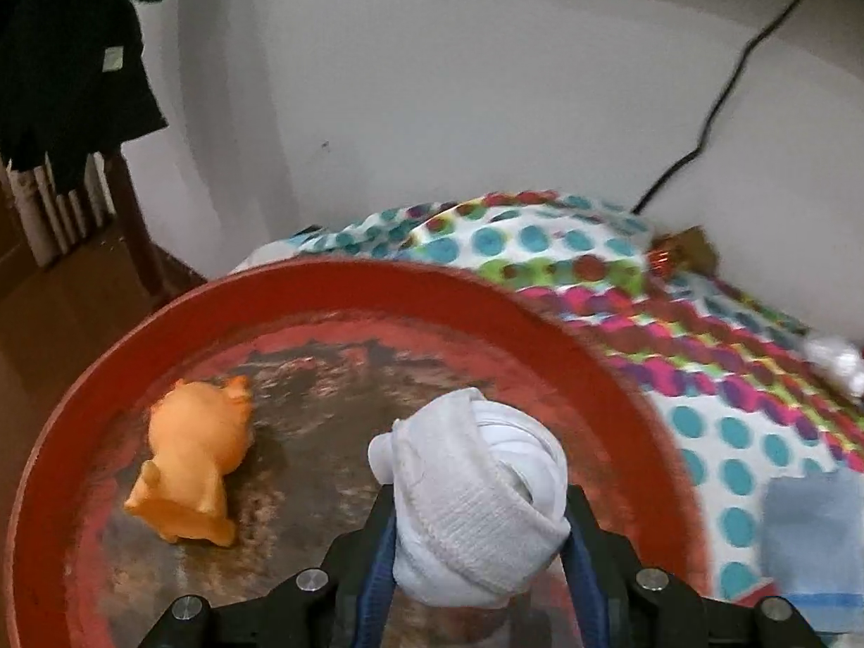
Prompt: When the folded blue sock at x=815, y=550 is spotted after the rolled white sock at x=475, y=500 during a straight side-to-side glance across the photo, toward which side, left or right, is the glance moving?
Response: right

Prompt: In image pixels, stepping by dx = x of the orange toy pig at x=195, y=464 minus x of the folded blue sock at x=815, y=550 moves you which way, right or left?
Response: left

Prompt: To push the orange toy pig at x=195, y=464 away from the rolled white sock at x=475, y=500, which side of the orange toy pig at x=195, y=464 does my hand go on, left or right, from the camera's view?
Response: right

